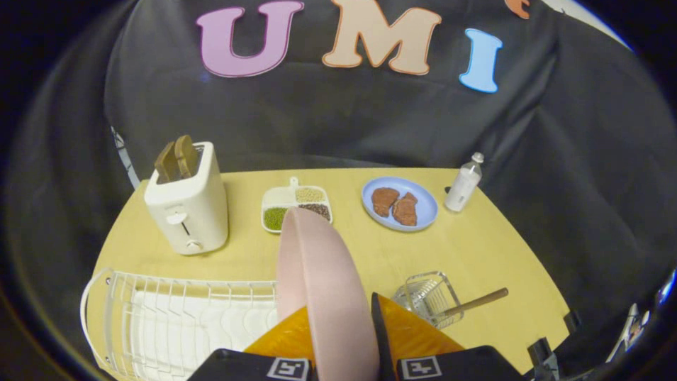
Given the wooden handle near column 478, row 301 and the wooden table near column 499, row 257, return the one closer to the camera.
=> The wooden handle.
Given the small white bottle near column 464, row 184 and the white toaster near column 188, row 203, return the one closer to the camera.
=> The white toaster.
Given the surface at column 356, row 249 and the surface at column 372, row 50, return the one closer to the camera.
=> The surface at column 356, row 249.
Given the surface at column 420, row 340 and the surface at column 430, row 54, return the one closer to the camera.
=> The surface at column 420, row 340.
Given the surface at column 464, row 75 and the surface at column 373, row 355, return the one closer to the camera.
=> The surface at column 373, row 355.
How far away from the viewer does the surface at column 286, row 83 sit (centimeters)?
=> 60.5cm.
